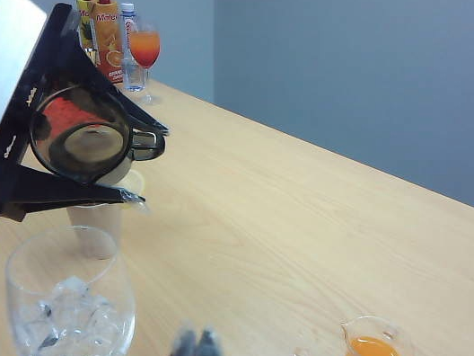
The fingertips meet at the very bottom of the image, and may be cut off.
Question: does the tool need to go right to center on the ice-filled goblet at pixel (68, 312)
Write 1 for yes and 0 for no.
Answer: 0

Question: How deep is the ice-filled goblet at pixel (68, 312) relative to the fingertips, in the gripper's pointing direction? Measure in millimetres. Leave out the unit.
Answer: 110

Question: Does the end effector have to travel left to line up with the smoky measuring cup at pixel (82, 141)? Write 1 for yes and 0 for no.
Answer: 1

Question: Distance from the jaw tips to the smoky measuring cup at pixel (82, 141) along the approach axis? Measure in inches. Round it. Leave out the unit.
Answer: 7

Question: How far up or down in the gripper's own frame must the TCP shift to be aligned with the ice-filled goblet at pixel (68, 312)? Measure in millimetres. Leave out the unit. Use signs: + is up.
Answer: -121

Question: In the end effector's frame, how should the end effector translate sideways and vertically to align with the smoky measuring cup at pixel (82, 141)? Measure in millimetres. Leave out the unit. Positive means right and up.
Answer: (-93, -33)

